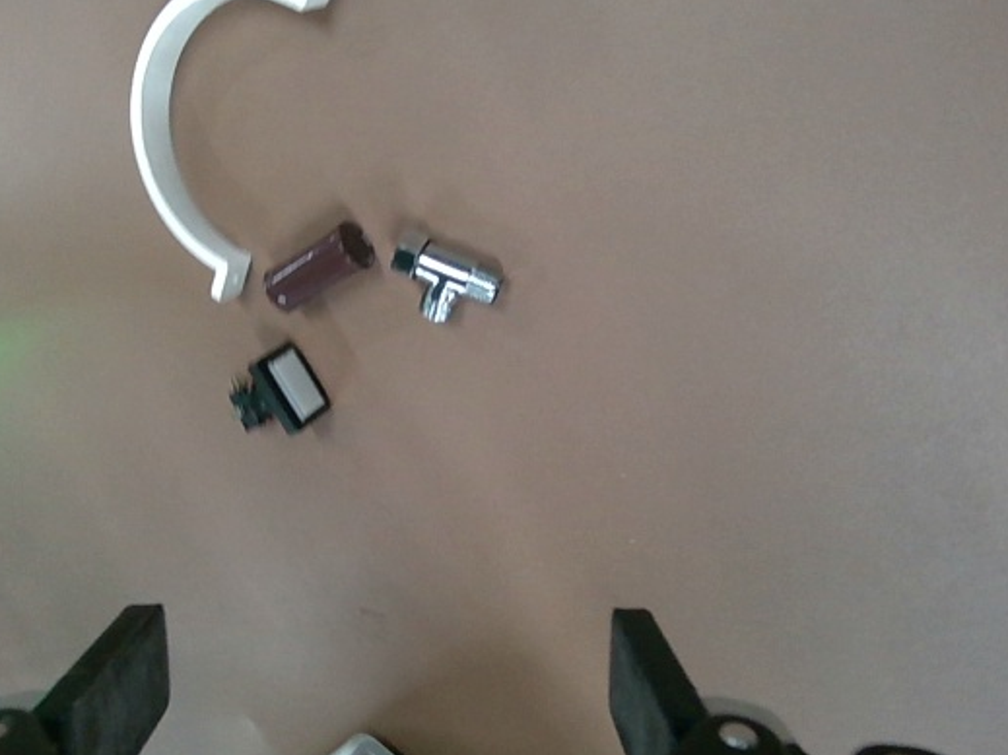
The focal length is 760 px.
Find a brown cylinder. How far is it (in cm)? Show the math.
Pixel: (317, 266)
Opposite edges: (266, 294), (368, 238)
Span in pixels = sqrt((368 - 266)**2 + (294 - 238)**2) = 116 px
Physical span ~ 6.8 cm
Distance from the camera = focal length * physical span / span in pixels = 760 * 6.8 / 116 = 44.6 cm
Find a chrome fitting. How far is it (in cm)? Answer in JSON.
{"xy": [449, 274], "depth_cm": 39.6}
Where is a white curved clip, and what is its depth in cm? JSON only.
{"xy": [152, 121], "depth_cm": 43.6}
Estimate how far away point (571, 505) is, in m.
0.441
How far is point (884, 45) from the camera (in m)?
0.309
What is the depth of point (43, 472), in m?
0.606
